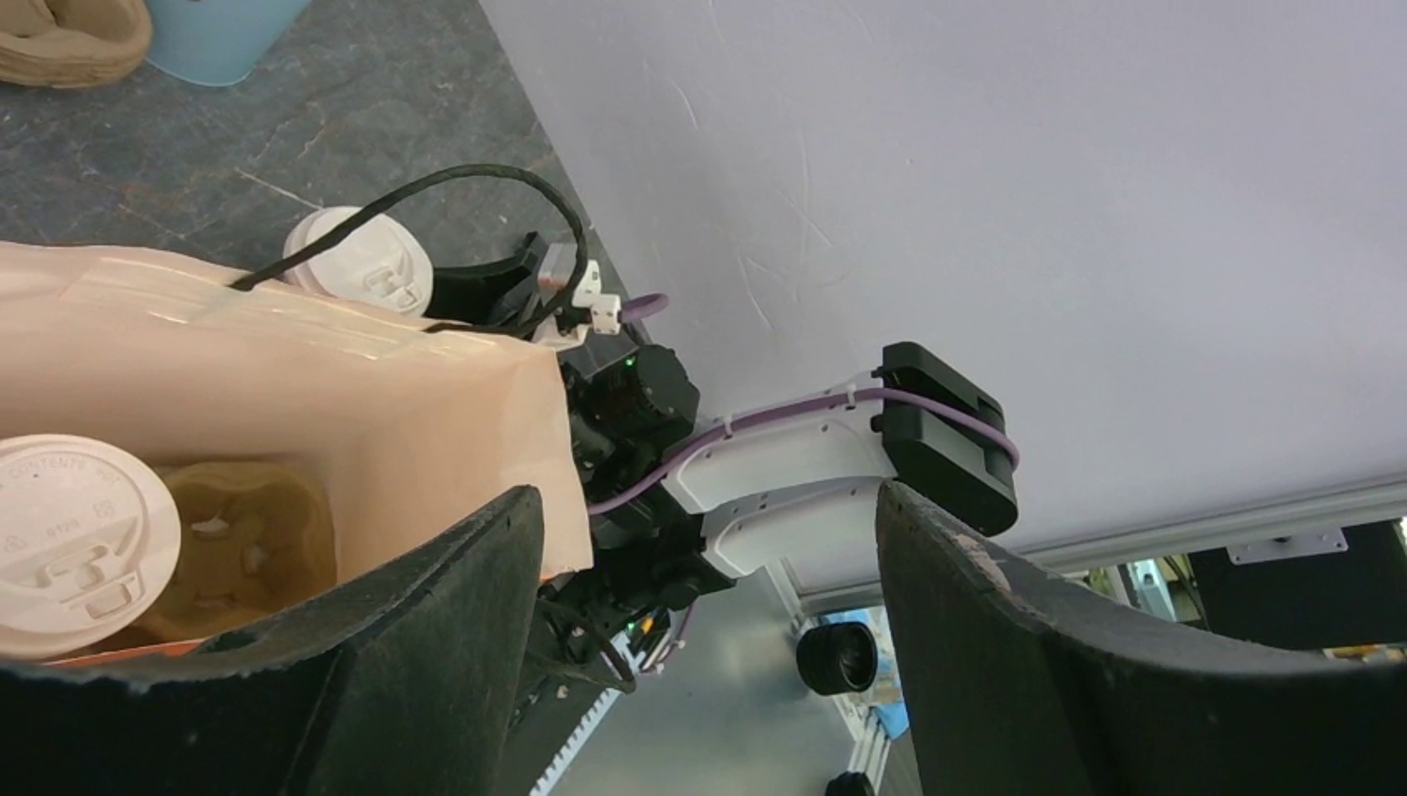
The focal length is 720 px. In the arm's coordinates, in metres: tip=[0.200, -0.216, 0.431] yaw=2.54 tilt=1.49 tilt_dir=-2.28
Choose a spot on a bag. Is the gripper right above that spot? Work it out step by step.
Bag: at (183, 368)
Spot straight below the gripper: (64, 704)
Gap right in the picture: about -0.047 m (as if seen from straight overhead; perspective puts the point's pixel right of the landing spot)
Gap up in the picture: about 0.109 m
Picture right, in the arm's axes = (cos(yaw), sin(yaw)) = (cos(2.54), sin(2.54)) = (-0.824, 0.566)
Picture up, in the arm's axes = (-sin(yaw), cos(yaw)) = (-0.566, -0.824)
Move = gap right * picture right + gap up * picture up = -0.047 * (-0.824, 0.566) + 0.109 * (-0.566, -0.824) = (-0.023, -0.116) m
Goal = tip + move = (0.200, -0.216) + (-0.023, -0.116) = (0.177, -0.332) m
Length of the move = sqrt((-0.023)^2 + (-0.116)^2) = 0.118 m
Lined up (within 0.02 m)? 0.118 >= 0.02, so no
